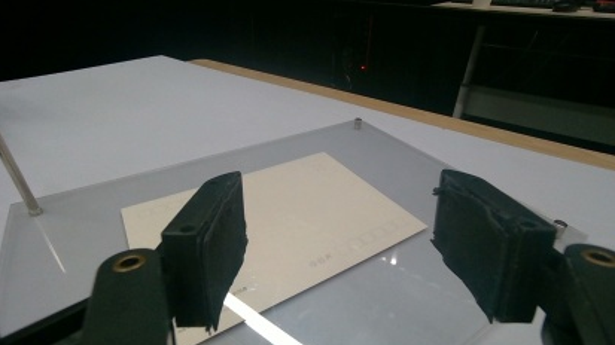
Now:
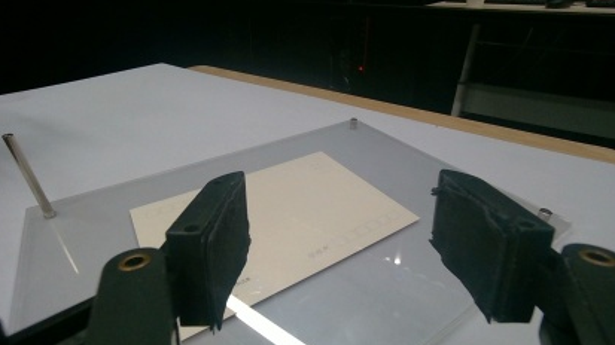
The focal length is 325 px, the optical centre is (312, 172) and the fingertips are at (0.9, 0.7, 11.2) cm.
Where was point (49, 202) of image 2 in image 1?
[35, 199]
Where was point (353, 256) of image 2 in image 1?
[358, 266]
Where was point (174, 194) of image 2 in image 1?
[168, 193]
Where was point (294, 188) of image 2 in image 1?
[294, 190]
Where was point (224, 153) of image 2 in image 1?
[221, 152]
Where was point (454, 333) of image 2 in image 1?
out of view
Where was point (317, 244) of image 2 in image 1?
[320, 250]
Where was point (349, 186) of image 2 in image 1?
[353, 190]
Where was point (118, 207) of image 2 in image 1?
[108, 205]
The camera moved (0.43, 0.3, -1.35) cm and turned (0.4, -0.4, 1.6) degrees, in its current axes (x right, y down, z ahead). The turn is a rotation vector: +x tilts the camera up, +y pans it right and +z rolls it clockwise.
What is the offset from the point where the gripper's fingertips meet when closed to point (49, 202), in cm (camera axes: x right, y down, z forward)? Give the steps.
Same point in image 1: (35, 199)
Lens distortion: small
Corrected for the turn = (35, 199) rotated by (-0.4, 0.4, -1.6) degrees = (40, 209)
Shift in x = 40 - 49 = -9 px, too small to triangulate
Depth by eye ≈ 26.2 cm
Right of the camera ≈ -21.4 cm
Down from the camera ≈ 2.5 cm
Offset = (right, down, depth) - fingertips = (-21.4, 2.5, 26.2) - (0.9, 0.7, 11.2) = (-22.3, 1.8, 15.0) cm
Between the fingers? no
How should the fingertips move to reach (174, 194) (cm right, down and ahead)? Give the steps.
Same point in image 1: (168, 193)
Lens distortion: small
Corrected for the turn = (168, 193) rotated by (-0.4, 0.4, -1.6) degrees = (171, 199)
Shift in y = 199 - 194 = 5 px, too small to triangulate
Depth by eye ≈ 27.5 cm
Right of the camera = (x - centre x) · depth / focal length = (174 - 312) · 27.5 / 325 = -11.7 cm
Down from the camera = (y - centre y) · depth / focal length = (194 - 172) · 27.5 / 325 = 1.9 cm
Offset = (right, down, depth) - fingertips = (-11.7, 1.9, 27.5) - (0.9, 0.7, 11.2) = (-12.6, 1.2, 16.3) cm
Between the fingers? no
